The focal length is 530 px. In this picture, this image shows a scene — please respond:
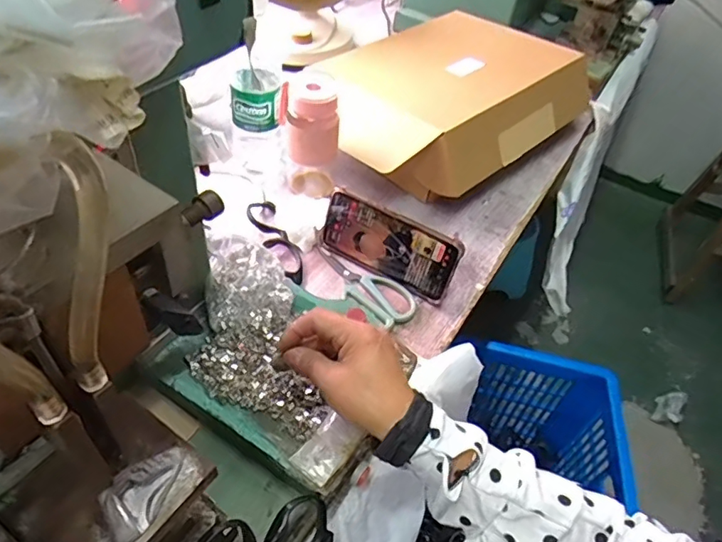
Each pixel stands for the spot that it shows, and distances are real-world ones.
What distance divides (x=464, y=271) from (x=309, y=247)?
7.69 inches

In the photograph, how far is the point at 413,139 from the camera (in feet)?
2.204

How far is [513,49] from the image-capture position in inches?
36.35

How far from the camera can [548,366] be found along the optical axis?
0.991m

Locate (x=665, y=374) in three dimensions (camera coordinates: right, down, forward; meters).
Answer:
(0.886, 0.301, 1.512)

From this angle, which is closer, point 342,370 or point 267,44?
point 342,370

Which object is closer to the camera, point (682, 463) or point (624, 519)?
point (624, 519)

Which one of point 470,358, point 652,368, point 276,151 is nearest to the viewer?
point 470,358

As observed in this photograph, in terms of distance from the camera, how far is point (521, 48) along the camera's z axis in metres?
0.915

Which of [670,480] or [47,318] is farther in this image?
[670,480]

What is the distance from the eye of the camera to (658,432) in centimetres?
135.8

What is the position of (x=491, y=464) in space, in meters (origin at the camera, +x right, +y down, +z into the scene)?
(0.092, 0.136, 0.366)

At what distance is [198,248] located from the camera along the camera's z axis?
0.457m

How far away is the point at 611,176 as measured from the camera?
220.0cm

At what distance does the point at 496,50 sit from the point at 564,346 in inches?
38.48

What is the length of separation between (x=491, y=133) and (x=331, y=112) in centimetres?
36.3

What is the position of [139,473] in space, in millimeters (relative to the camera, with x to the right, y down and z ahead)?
(-110, 100, 259)

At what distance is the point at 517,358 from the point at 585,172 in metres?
0.361

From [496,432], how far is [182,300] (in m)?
0.923

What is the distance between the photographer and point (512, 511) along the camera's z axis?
13.85 inches

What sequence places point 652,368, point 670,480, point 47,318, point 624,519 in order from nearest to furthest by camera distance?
point 47,318, point 624,519, point 670,480, point 652,368

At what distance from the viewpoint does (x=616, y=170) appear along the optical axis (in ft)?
7.196

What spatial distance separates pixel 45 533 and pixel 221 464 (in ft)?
0.593
